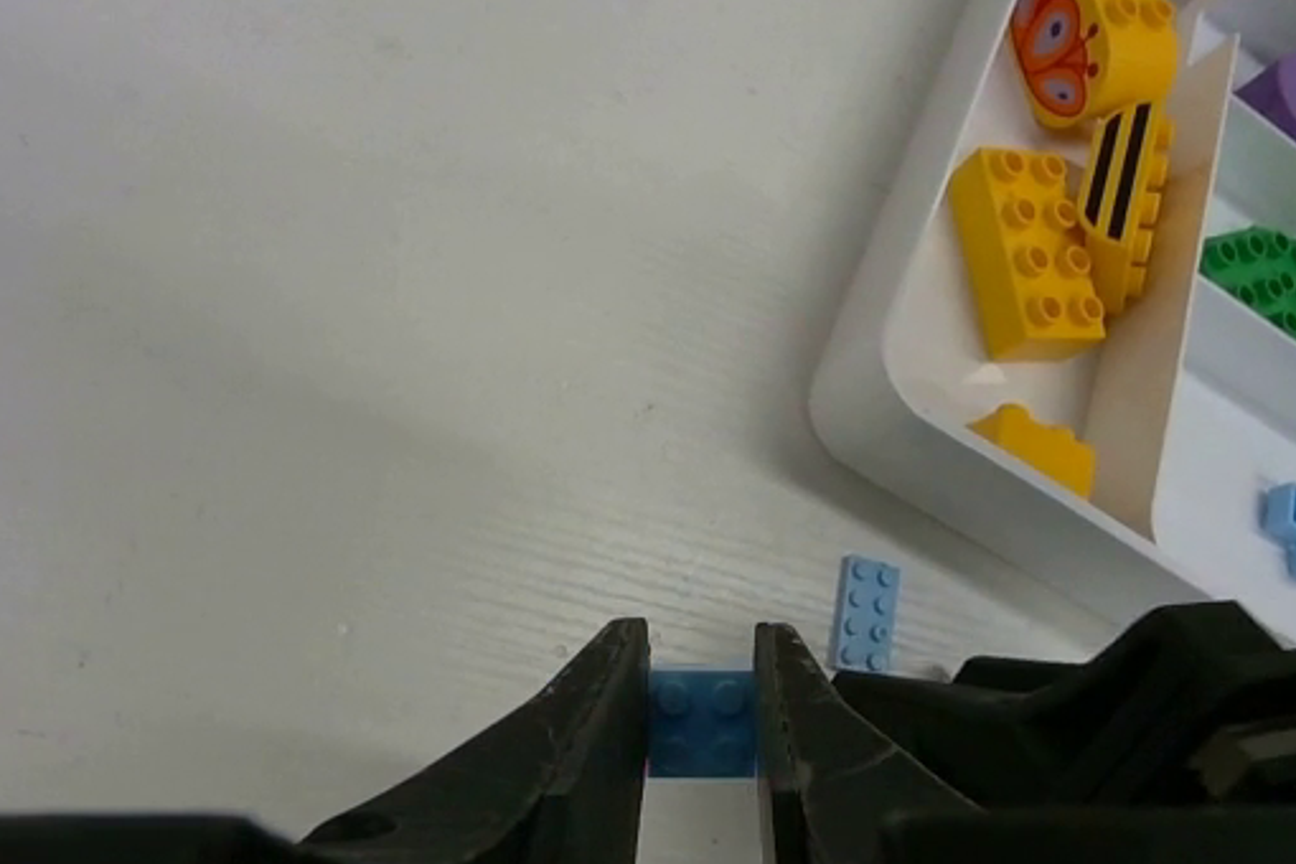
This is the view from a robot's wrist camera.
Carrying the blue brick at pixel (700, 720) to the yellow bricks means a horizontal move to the right in the frame.
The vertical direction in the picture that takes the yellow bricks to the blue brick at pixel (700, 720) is down.
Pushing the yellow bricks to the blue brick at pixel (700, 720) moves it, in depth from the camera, closer
